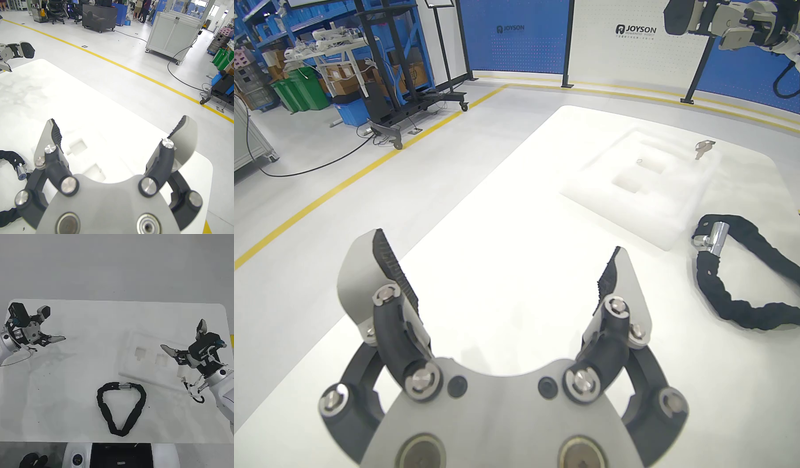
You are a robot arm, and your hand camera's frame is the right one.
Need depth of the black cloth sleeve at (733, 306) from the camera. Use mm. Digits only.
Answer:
226
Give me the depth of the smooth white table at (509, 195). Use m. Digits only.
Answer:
0.399
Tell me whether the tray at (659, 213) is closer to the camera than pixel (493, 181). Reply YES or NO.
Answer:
YES
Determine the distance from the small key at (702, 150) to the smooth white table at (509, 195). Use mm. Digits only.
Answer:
376
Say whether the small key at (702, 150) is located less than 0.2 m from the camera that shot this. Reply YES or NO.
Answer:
NO
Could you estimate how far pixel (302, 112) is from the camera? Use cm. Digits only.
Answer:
306.2
